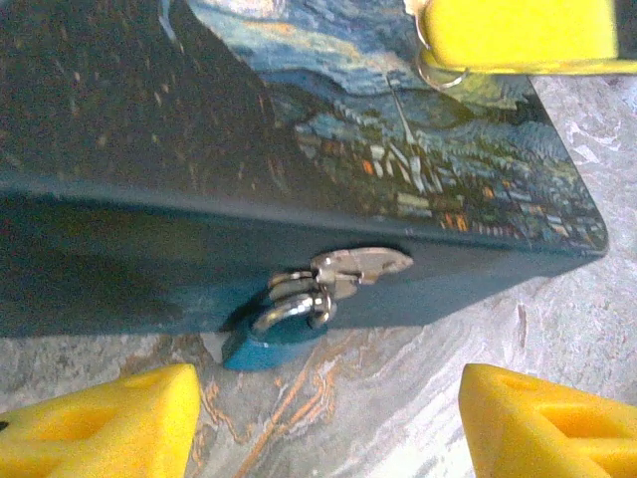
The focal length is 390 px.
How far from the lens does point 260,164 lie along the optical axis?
0.064 metres

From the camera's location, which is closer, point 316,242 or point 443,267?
point 316,242

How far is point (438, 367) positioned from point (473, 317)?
36 mm

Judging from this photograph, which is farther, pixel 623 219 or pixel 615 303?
pixel 623 219

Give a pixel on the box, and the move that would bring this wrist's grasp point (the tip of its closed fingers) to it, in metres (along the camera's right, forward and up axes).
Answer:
(119, 259), offset (-0.036, -0.027, 0.032)

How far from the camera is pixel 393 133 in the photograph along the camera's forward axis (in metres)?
0.086

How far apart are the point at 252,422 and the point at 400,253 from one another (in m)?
0.073

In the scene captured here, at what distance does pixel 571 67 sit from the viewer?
0.087 meters

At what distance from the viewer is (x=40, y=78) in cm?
5.3

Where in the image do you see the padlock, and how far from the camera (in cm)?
(267, 347), 10.4 cm

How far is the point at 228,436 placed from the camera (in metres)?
0.111

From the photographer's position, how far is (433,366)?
157 millimetres

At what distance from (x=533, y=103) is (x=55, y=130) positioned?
0.142 meters

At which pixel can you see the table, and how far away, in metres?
(398,398), 0.143 metres

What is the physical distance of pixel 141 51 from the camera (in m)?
0.063

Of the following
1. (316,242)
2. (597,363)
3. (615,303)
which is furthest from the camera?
(615,303)

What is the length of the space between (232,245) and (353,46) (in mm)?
61

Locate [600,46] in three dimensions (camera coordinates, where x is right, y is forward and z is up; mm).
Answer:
(58, 81, 40)

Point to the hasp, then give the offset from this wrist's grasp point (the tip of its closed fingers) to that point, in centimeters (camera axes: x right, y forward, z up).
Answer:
[360, 264], offset (0.6, -1.4, 3.0)

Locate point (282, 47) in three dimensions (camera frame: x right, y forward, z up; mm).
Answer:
(-9, 82, 40)

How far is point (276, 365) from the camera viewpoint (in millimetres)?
125
